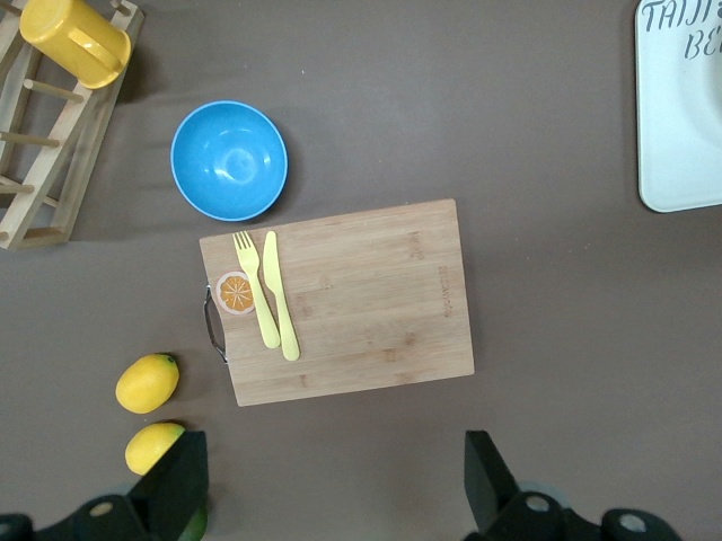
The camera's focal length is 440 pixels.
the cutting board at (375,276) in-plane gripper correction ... 2.3 centimetres right; 2.5 centimetres up
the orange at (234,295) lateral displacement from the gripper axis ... 16.1 centimetres left
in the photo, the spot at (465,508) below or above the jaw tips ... below
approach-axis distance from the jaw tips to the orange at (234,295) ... 40.7 centimetres
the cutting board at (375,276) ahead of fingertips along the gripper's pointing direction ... 40.5 centimetres
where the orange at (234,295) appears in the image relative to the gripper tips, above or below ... above
